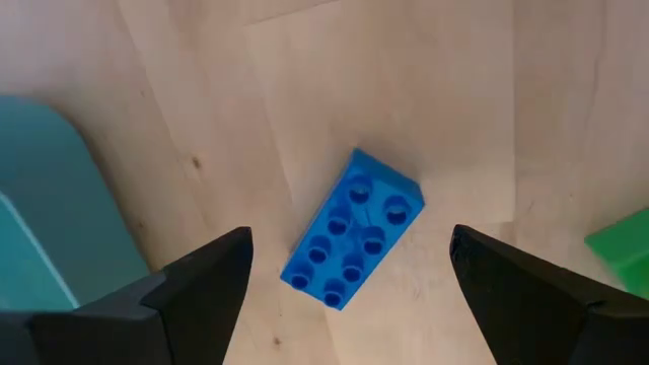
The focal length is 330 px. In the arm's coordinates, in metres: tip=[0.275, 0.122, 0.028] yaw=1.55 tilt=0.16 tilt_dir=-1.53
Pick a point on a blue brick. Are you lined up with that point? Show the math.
Blue brick: at (353, 228)
Where the gripper would land: (362, 210)
Error right in the picture ≈ -0.003 m
Error up in the picture ≈ -0.010 m
Picture right, in the arm's axes = (cos(yaw), sin(yaw)) = (cos(1.55), sin(1.55)) = (0.021, 1.000)
Picture up, in the arm's axes = (-sin(yaw), cos(yaw)) = (-1.000, 0.021)
Move = error right × picture right + error up × picture up = -0.003 × (0.021, 1.000) + (-0.010) × (-1.000, 0.021) = (0.010, -0.003) m
Target = tip + move = (0.275, 0.122) + (0.010, -0.003) = (0.285, 0.119) m
Distance to move = √(0.010² + (-0.003)²) = 0.010 m
Lined up (within 0.02 m)? 0.010 < 0.02, so yes
